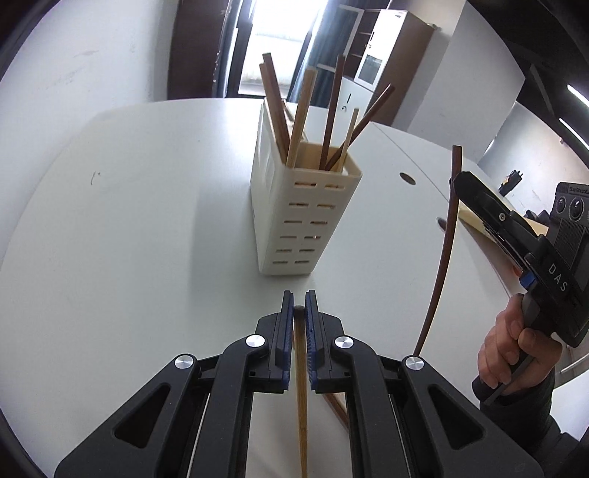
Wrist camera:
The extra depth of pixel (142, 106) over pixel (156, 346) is 39.5cm.
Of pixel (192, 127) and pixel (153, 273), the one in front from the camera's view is pixel (153, 273).
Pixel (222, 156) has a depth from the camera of 49.0cm.
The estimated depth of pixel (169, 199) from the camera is 36.9cm.
